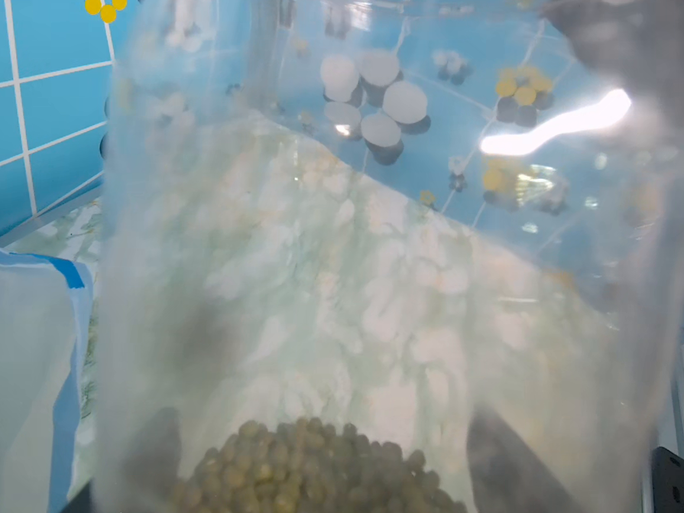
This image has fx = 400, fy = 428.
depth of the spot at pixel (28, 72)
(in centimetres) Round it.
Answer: ~41 centimetres
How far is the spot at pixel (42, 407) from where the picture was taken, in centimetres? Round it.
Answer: ~16 centimetres
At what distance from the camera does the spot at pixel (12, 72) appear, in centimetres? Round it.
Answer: ~39 centimetres
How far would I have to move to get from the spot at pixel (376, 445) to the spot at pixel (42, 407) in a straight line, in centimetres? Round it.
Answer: ~15 centimetres
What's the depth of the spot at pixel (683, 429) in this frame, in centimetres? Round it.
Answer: ~52 centimetres
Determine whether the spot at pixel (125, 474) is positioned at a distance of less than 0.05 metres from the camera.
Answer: no
